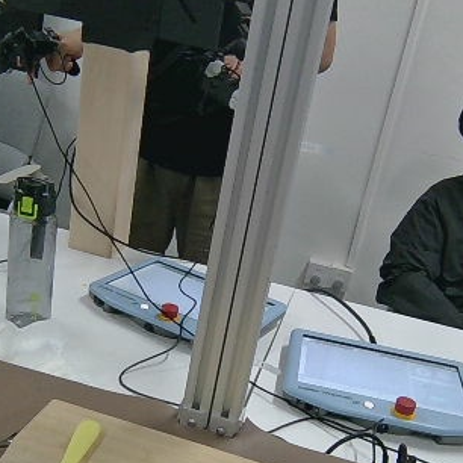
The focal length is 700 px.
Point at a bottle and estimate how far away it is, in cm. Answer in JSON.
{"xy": [32, 211], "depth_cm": 99.5}
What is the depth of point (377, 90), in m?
2.395
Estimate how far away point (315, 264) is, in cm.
265.7
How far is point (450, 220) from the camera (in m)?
1.750
